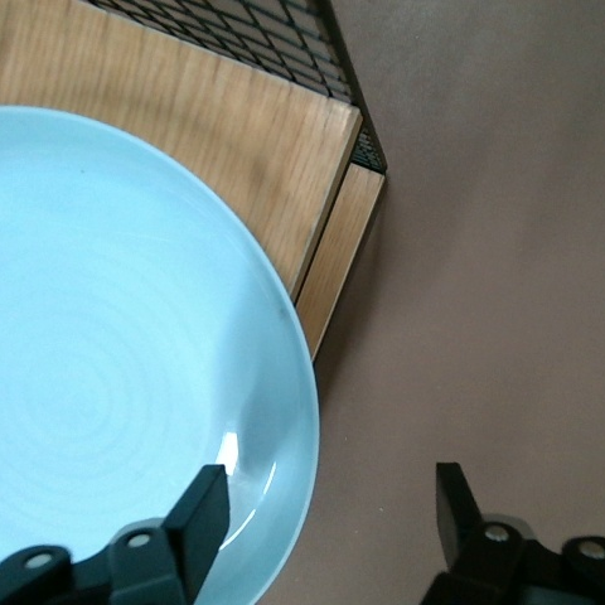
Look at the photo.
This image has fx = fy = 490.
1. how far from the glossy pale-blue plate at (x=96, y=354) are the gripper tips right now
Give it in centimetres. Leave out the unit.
8.9
